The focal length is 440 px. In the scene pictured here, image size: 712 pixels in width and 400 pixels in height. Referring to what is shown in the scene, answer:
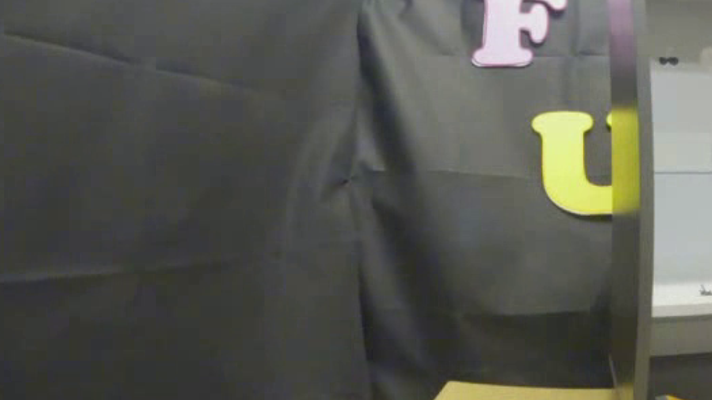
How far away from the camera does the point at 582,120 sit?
1.047 meters

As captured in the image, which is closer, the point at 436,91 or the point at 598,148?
the point at 598,148

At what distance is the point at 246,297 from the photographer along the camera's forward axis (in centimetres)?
90.2

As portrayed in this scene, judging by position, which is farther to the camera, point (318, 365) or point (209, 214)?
point (318, 365)

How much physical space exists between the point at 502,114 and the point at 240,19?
0.756 metres

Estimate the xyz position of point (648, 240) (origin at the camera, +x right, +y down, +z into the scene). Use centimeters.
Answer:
(28.6, 5.1, 35.7)

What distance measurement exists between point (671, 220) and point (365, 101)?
35.72 inches

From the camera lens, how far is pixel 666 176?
569 mm

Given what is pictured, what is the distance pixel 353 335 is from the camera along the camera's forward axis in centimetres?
115.1

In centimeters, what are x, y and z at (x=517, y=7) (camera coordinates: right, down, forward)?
(45.7, -69.4, 117.2)

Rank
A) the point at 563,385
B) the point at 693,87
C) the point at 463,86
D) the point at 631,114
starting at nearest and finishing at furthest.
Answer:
the point at 631,114 < the point at 693,87 < the point at 563,385 < the point at 463,86

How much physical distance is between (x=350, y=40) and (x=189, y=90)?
605mm

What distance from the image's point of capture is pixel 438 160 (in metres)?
1.163

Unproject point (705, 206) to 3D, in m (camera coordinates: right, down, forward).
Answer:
(0.563, 0.020, 0.538)

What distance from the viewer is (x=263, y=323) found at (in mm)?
924

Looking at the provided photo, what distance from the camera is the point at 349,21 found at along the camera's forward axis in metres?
1.229

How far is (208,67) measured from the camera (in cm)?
84.8

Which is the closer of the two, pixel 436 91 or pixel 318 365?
pixel 318 365

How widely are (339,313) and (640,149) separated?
3.031 ft

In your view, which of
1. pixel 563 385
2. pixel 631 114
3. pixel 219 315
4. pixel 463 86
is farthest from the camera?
pixel 463 86

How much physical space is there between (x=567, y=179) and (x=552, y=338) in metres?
0.487

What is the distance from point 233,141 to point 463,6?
87.0cm

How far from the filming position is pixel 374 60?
123.1 cm
